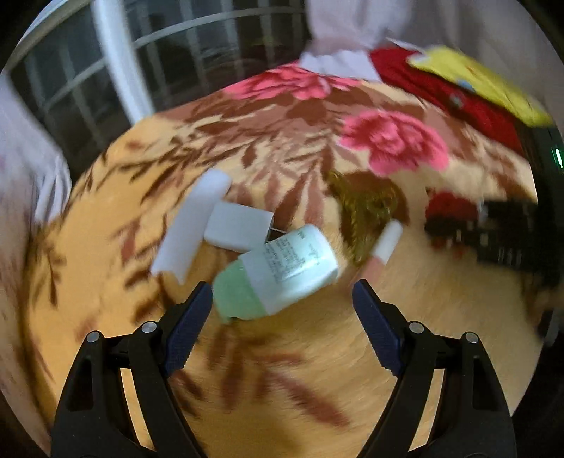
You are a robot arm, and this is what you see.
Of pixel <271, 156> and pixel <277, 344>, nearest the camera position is pixel <277, 344>.
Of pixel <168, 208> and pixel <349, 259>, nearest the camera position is pixel <349, 259>.
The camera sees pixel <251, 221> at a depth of 18 cm.
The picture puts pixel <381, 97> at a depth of 37 cm.
